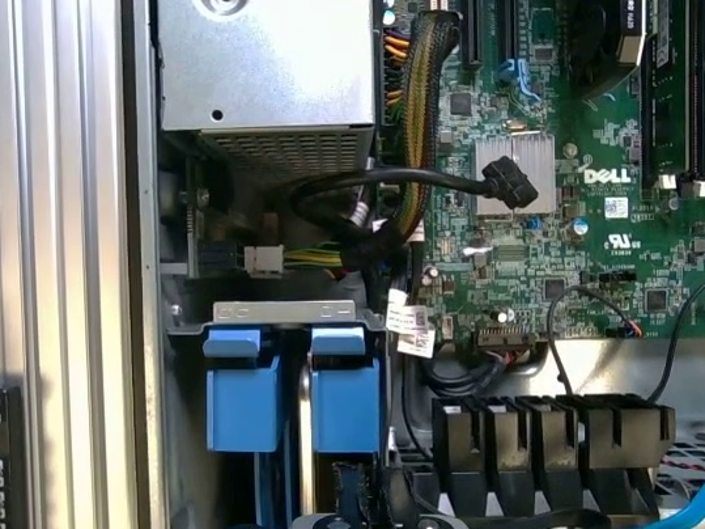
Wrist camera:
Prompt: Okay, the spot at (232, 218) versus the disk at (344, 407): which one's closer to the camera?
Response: the disk at (344, 407)

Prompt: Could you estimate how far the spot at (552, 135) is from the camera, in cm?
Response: Around 29.2 cm.

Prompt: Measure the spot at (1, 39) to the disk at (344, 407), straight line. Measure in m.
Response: roughly 0.331 m

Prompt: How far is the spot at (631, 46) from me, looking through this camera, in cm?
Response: I'd estimate 23.5 cm.

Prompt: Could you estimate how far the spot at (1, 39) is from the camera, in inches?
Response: Approximately 12.6 in.

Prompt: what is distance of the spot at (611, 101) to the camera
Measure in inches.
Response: The depth is 12.0 in.

